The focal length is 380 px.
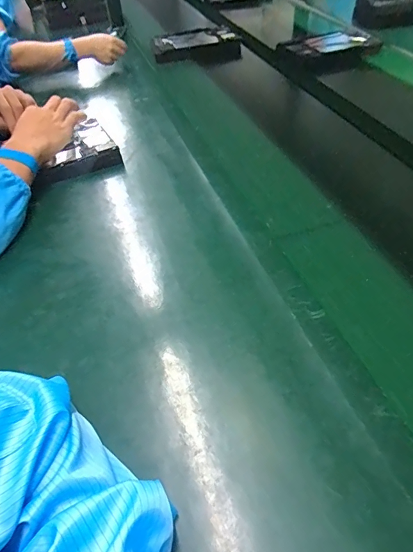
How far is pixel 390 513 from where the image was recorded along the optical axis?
288mm

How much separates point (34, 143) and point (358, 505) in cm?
65.7

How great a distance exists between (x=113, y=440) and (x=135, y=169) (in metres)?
0.483

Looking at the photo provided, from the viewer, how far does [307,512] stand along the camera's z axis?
0.294m

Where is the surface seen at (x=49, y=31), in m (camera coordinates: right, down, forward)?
(-0.545, -0.847, 1.364)

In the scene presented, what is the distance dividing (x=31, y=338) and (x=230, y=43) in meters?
1.010

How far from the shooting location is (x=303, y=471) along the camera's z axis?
0.316 meters

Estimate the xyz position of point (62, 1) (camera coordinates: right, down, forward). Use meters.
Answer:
(-0.476, -0.906, 1.303)

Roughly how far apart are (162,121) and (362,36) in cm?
64.1

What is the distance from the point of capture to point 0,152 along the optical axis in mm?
600

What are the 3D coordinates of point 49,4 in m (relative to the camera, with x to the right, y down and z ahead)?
(-0.531, -0.916, 1.334)

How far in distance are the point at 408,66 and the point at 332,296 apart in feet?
3.054

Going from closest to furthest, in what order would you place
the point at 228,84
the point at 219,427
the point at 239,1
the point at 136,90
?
the point at 219,427 → the point at 136,90 → the point at 228,84 → the point at 239,1

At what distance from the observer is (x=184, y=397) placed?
14.72 inches

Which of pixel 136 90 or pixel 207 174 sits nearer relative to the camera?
pixel 207 174

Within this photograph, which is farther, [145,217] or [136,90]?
[136,90]

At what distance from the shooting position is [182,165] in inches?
26.69

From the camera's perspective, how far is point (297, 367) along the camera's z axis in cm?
39.0

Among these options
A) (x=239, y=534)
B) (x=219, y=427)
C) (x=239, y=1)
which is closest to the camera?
(x=239, y=534)

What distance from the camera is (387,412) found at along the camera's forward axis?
34.6cm

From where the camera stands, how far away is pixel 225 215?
573 mm

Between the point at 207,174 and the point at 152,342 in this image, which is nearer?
the point at 152,342

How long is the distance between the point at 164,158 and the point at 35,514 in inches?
23.27
